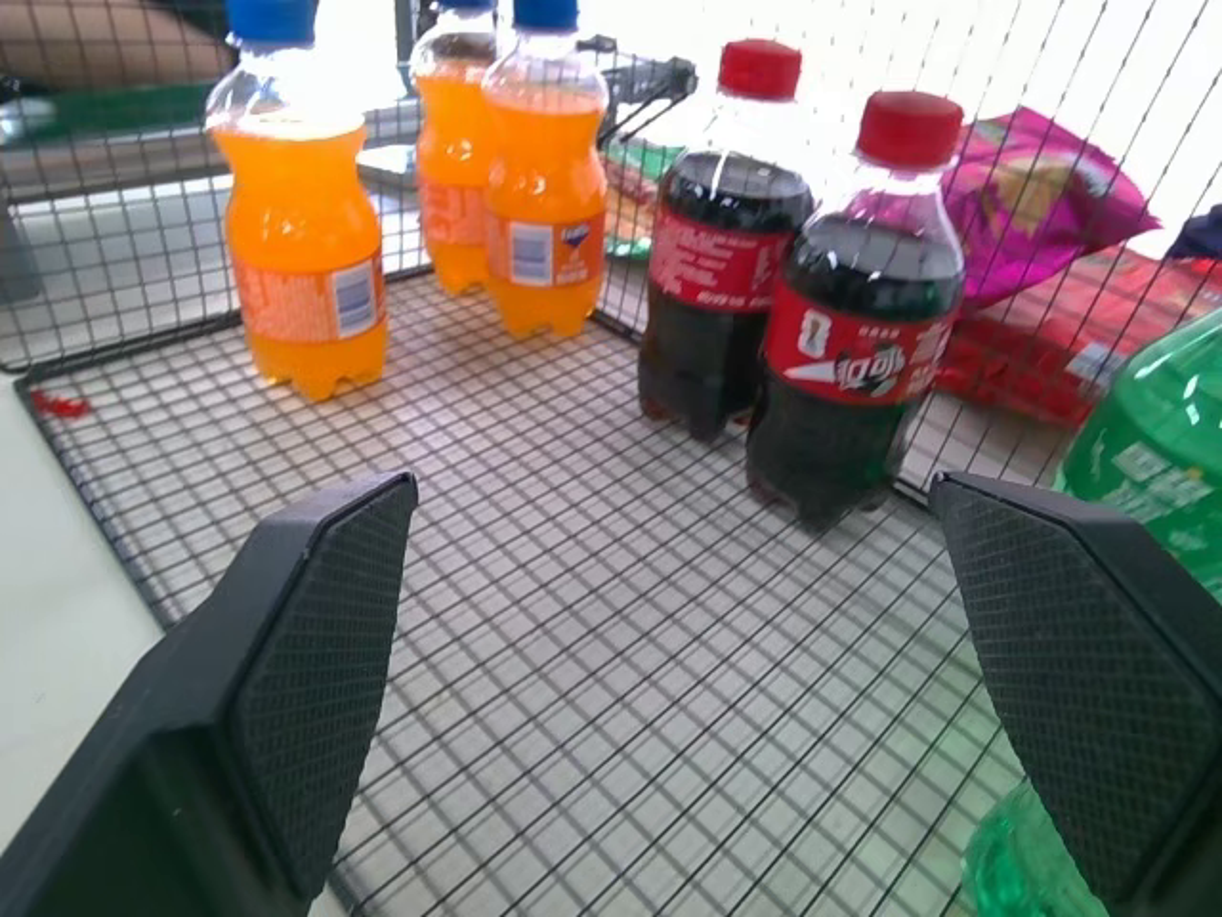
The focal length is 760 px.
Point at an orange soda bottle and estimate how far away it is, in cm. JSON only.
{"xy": [302, 230], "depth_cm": 30.1}
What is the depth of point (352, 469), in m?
0.327
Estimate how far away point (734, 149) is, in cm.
29.1
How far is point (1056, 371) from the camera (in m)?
0.372
